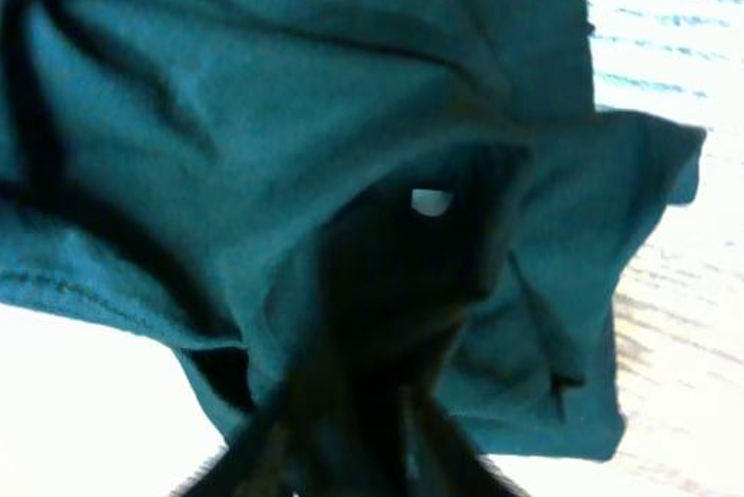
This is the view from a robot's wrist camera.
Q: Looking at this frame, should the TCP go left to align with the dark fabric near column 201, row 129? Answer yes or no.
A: yes
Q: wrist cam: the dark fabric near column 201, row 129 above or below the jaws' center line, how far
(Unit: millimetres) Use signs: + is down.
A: -42
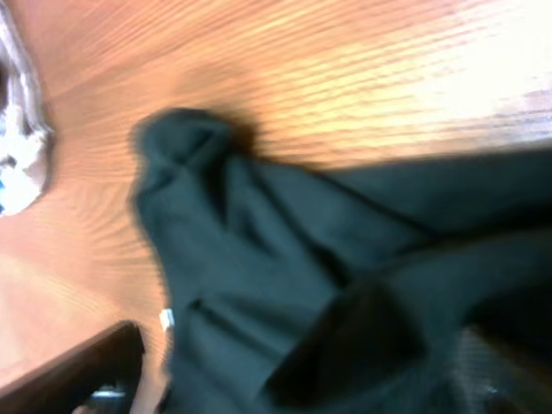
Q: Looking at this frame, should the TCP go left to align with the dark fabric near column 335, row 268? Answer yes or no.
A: no
